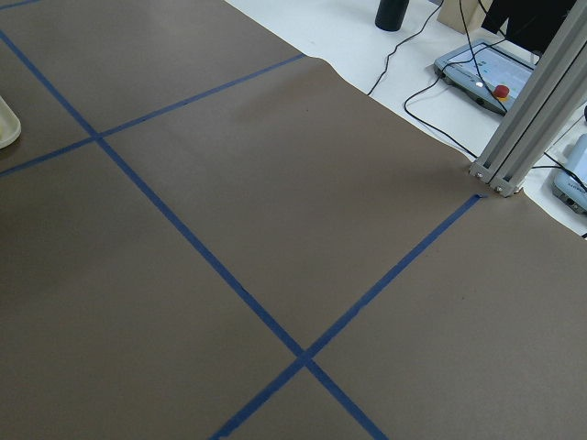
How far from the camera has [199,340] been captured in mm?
410

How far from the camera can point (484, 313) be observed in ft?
1.543

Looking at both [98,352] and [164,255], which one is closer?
[98,352]

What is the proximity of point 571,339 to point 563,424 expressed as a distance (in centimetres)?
10.1

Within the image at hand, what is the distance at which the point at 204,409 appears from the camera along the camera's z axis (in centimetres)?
37.1

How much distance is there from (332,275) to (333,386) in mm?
122

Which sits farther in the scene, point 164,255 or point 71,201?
point 71,201

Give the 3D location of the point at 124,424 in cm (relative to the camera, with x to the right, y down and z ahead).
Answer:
(-14.3, 17.3, 35.5)

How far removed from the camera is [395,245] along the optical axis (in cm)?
51.6

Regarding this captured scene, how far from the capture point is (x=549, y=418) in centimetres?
40.5

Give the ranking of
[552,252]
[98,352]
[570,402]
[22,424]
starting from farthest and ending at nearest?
[552,252]
[570,402]
[98,352]
[22,424]

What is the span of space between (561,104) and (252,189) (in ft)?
1.229

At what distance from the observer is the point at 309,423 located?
37.5 centimetres

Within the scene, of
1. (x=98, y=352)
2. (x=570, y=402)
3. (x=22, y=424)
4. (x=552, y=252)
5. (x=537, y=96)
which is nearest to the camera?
(x=22, y=424)

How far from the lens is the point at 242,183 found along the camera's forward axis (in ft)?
1.803

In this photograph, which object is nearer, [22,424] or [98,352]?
[22,424]

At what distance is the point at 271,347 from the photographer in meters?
0.415

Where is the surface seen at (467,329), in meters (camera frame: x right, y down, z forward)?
(0.185, 0.119, 0.455)

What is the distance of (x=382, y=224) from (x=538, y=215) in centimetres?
22.7

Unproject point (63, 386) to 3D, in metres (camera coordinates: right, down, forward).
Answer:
(-0.201, 0.146, 0.368)

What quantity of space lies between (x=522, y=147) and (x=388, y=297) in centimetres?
26.6

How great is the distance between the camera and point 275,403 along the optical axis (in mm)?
382

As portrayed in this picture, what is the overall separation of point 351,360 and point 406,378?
55 mm
